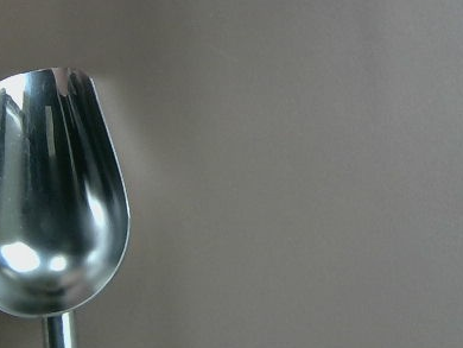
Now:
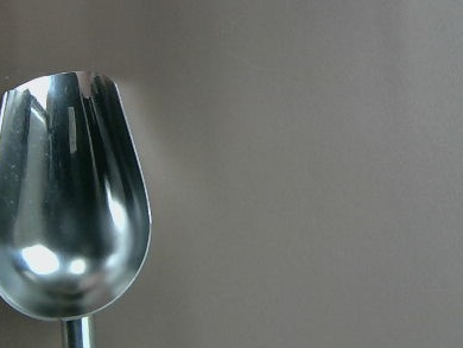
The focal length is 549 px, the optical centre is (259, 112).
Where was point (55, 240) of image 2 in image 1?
[35, 238]
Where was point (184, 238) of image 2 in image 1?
[166, 232]
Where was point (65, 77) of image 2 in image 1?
[42, 75]
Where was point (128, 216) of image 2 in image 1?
[108, 212]
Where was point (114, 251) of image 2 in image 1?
[94, 247]
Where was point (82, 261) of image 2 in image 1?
[63, 258]
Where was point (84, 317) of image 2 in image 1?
[65, 313]
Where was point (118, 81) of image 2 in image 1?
[94, 77]
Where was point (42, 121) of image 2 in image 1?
[18, 121]
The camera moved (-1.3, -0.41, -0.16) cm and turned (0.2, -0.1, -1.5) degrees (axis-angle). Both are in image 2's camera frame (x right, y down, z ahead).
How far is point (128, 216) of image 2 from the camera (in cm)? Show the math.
Same point in image 1: (108, 212)
Lens distortion: small
Corrected for the turn = (108, 212) rotated by (-0.2, 0.1, 1.5) degrees = (106, 210)
Disparity in x = 106 - 128 = -22 px
Pixels from centre = 106 - 259 = -153 px
Depth = (focal length * move right - pixels from centre * move ahead) / disparity = (549 * (-1.3) - (-153) * (-0.16)) / (-22) = (-713.7 - 24.48) / (-22) = -738.18 / (-22) = 33.6 cm
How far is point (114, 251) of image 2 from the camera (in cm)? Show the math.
Same point in image 1: (94, 247)
Lens distortion: small
Corrected for the turn = (94, 247) rotated by (-0.2, 0.1, 1.5) degrees = (91, 245)
Disparity in x = 91 - 114 = -23 px
Pixels from centre = 91 - 259 = -168 px
Depth = (focal length * move right - pixels from centre * move ahead) / disparity = (549 * (-1.3) - (-168) * (-0.16)) / (-23) = (-713.7 - 26.88) / (-23) = -740.58 / (-23) = 32.2 cm
